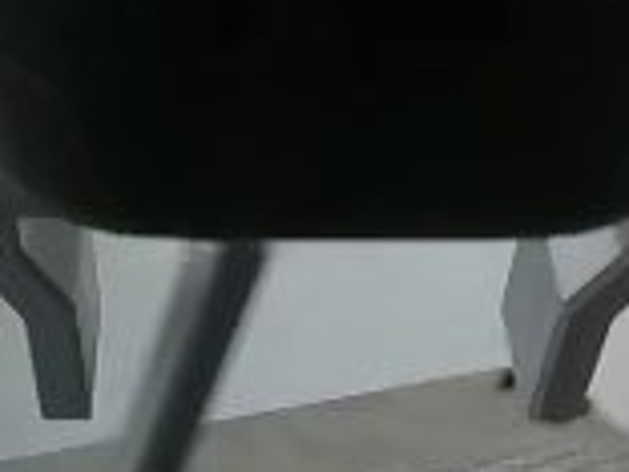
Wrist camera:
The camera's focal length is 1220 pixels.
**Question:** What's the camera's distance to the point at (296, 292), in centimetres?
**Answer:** Around 131.5 cm.

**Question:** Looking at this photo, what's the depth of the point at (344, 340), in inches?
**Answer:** 50.2 in.

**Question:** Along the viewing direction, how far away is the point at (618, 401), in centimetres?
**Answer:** About 109.8 cm.

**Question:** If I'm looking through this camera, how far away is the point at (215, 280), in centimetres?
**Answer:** Close to 17.9 cm.

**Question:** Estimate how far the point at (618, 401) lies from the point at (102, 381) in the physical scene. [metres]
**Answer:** Approximately 0.660 m.

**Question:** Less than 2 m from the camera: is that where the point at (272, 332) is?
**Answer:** yes

